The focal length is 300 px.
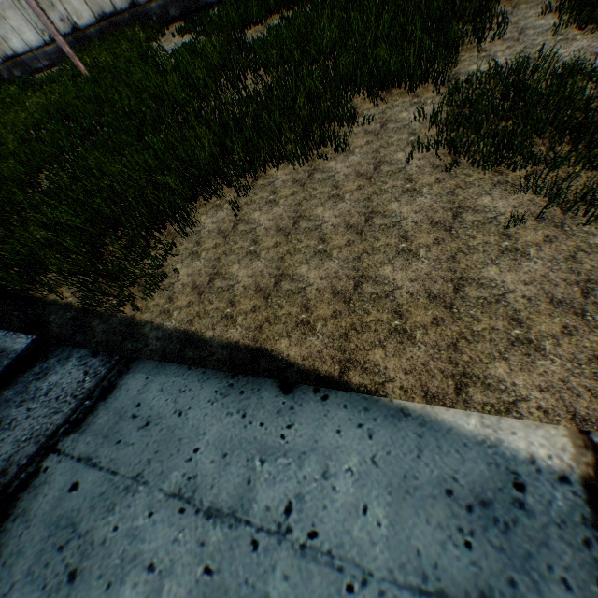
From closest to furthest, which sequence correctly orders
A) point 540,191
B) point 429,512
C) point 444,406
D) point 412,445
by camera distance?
point 429,512 < point 412,445 < point 444,406 < point 540,191

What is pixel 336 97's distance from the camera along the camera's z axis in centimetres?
496

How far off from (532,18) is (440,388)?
6642 mm

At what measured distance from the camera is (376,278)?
10.9 feet

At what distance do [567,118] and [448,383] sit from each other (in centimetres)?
344

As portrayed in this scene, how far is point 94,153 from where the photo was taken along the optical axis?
23.1ft

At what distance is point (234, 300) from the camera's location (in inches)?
149

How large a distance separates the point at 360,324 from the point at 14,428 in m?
3.97

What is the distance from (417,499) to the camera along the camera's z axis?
2.06 meters

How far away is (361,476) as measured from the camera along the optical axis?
224cm

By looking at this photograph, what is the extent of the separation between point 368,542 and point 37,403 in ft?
12.8

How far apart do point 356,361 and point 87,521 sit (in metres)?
2.61

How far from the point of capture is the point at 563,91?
12.4 feet

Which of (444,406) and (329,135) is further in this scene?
(329,135)

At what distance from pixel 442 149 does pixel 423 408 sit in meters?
3.46

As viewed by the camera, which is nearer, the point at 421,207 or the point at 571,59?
the point at 421,207

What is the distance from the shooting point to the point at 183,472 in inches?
100

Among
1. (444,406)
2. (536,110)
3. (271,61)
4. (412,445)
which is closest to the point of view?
(412,445)

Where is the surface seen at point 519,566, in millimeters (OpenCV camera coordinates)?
(1267, 1541, 1722)

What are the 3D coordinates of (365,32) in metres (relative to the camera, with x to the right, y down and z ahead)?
(1.35, -5.39, 6.05)

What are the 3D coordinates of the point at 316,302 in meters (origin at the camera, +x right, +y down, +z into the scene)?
(0.20, 0.04, 3.40)

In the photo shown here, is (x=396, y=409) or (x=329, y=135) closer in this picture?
(x=396, y=409)

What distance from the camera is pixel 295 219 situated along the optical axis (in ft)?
13.9
